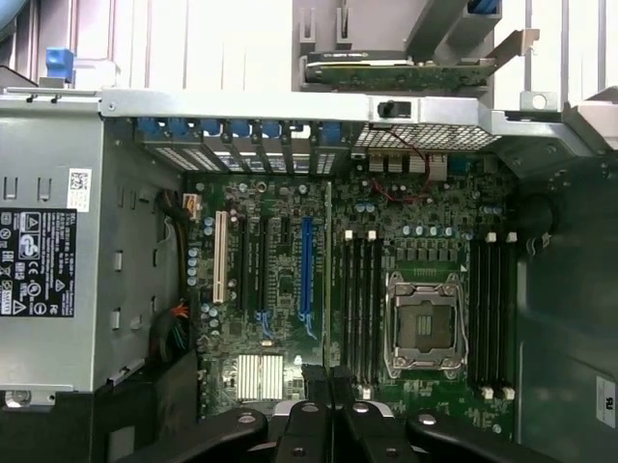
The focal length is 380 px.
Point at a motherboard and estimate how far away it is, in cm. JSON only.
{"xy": [374, 270], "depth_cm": 36.8}
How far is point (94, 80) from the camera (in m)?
0.26
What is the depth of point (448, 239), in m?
0.37
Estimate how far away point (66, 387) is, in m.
0.22
